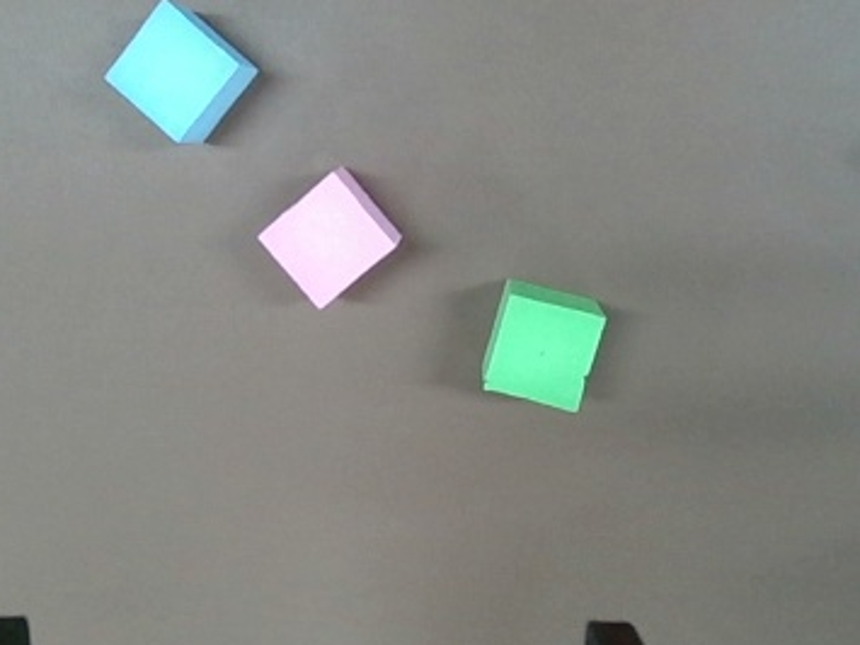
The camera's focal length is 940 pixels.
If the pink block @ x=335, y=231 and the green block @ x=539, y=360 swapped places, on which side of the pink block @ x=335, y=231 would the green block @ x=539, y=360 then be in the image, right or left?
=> left
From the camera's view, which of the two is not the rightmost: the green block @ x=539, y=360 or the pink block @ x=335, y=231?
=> the pink block
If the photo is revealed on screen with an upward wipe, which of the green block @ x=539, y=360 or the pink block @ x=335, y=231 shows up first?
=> the green block
